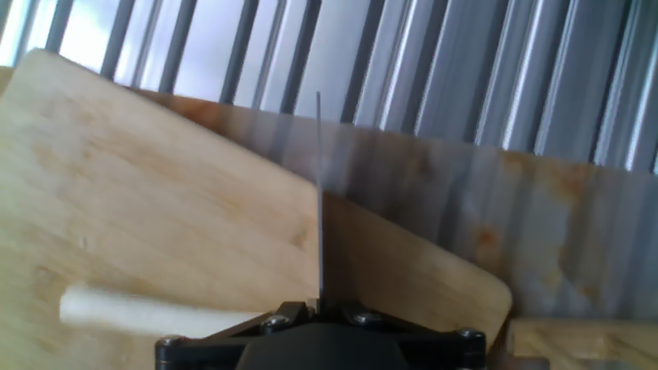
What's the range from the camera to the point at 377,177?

About 29.7 cm.

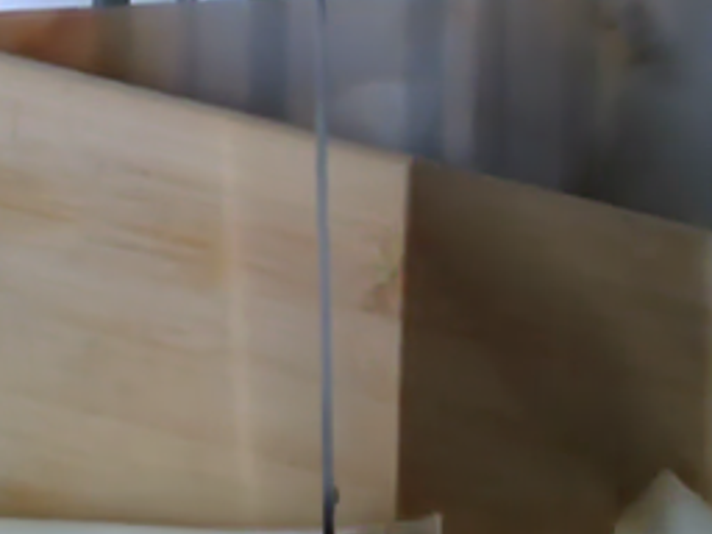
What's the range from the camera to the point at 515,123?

About 31.7 cm.

